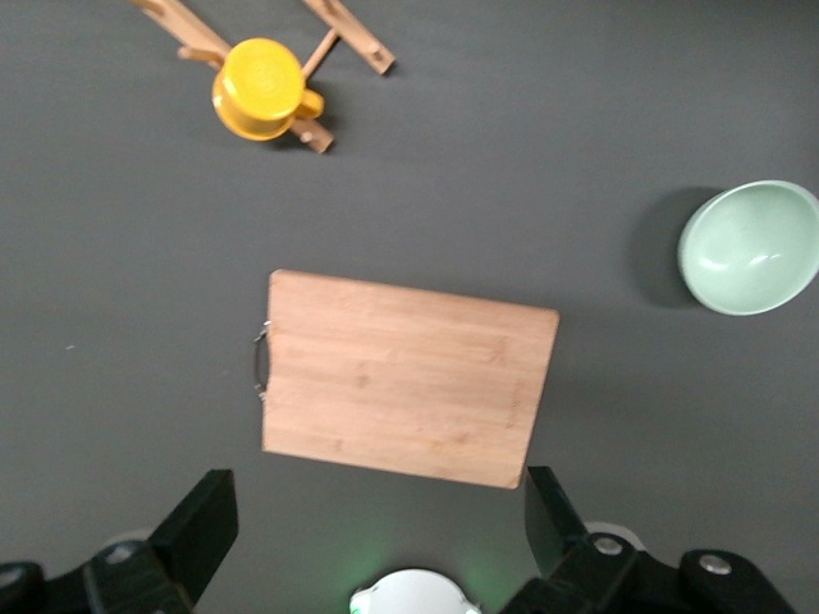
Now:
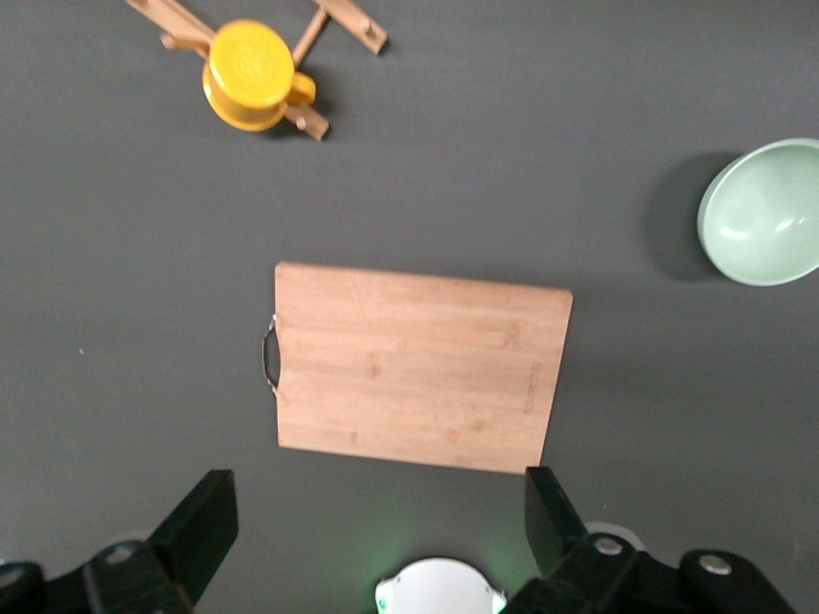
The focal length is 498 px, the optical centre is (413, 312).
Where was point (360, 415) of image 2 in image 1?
[346, 423]
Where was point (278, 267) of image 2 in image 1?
[274, 274]
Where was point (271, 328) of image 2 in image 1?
[263, 333]
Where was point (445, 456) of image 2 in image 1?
[428, 466]
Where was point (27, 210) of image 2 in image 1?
[26, 204]
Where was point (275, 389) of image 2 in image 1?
[263, 394]
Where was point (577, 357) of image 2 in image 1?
[560, 375]
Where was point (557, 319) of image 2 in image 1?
[542, 337]
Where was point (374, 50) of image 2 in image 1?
[380, 71]
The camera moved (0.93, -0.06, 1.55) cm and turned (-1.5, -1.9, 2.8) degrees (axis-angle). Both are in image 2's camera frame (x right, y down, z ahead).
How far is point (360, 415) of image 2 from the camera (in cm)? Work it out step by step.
Match in image 1: (346, 423)
Lens distortion: small
Corrected for the turn = (346, 423) rotated by (1.5, 1.9, -2.8) degrees = (368, 412)
Parallax in x = 368 - 360 = 8 px, too small to triangulate
Depth by eye ≈ 61.0 cm
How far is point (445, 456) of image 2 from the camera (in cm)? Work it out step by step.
Match in image 1: (428, 466)
Lens distortion: small
Corrected for the turn = (428, 466) rotated by (1.5, 1.9, -2.8) degrees = (452, 451)
Parallax in x = 452 - 445 = 7 px, too small to triangulate
Depth by eye ≈ 62.1 cm
